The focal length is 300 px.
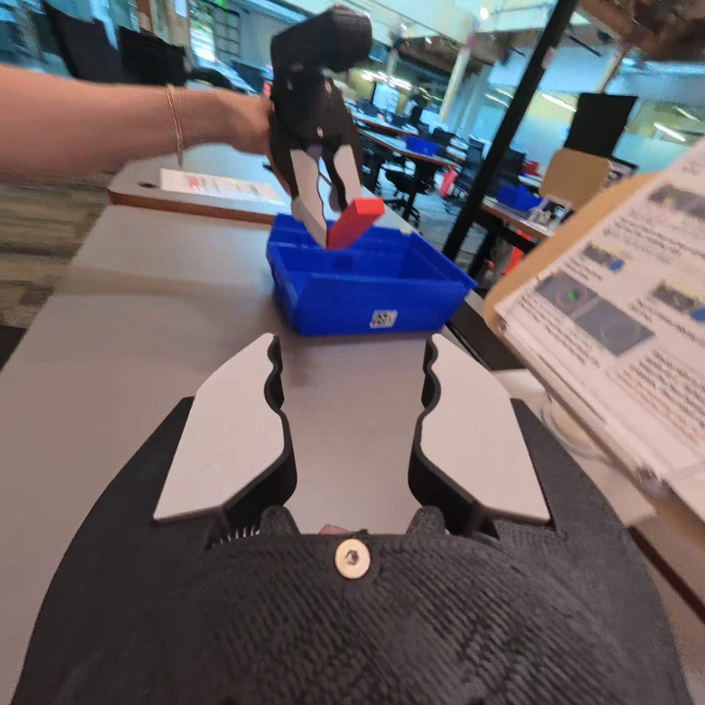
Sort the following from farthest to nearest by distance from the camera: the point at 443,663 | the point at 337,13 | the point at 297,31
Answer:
1. the point at 297,31
2. the point at 337,13
3. the point at 443,663

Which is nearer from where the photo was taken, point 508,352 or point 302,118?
point 302,118

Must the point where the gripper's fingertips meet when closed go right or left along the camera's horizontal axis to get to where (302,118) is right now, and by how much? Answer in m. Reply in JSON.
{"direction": "left", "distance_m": 0.049}

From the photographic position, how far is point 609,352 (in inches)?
11.71

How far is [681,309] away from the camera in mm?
273

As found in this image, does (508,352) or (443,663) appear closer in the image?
(443,663)

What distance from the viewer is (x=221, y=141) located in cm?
31.9

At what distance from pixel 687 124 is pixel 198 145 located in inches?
307.65

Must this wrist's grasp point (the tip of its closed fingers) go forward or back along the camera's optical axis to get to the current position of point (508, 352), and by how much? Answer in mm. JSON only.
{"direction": "forward", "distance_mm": 394}

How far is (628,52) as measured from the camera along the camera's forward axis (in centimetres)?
492.0

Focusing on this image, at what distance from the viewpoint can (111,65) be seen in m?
0.83

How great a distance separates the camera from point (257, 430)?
0.08m

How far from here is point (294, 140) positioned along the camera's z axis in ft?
0.94

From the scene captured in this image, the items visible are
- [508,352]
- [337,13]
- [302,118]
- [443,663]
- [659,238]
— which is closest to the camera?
[443,663]

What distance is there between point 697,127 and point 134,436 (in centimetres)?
794.4

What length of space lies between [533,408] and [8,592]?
536mm

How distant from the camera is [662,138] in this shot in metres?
4.68

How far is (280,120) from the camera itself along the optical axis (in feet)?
0.91

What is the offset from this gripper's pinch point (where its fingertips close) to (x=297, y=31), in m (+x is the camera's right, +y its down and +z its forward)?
(-0.044, -0.248, 0.091)

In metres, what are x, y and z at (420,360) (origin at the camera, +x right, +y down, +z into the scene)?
(0.105, 0.013, 0.458)

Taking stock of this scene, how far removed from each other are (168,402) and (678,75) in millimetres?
8398

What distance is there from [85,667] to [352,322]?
0.41 m

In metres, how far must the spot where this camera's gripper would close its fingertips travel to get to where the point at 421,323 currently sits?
0.38

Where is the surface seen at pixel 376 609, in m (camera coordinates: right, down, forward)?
(0.004, 0.038, 0.044)

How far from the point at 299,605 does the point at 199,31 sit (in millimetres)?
7409

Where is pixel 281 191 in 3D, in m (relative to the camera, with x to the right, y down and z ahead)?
(-0.215, -0.485, 0.888)
